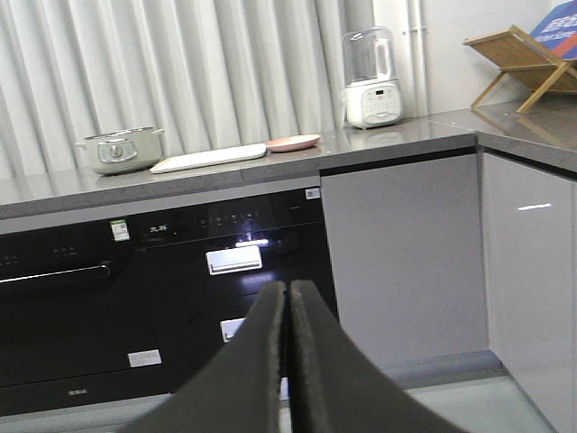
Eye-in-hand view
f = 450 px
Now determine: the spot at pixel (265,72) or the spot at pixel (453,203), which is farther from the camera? the spot at pixel (265,72)
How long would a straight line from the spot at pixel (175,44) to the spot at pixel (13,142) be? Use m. ~0.84 meters
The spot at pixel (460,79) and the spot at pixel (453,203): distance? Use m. ~0.77 meters
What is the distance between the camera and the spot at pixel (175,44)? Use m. ~1.81 meters
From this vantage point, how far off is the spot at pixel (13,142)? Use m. ~1.95 meters
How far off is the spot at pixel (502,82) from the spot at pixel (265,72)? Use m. ~0.98 meters
